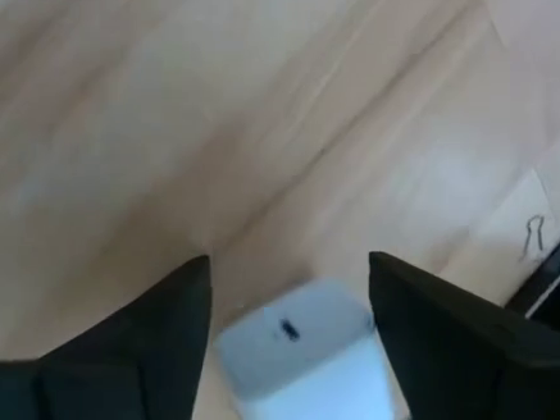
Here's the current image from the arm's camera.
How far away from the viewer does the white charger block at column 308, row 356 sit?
9 cm
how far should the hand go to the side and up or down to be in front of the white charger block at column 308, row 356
0 cm right / 1 cm down
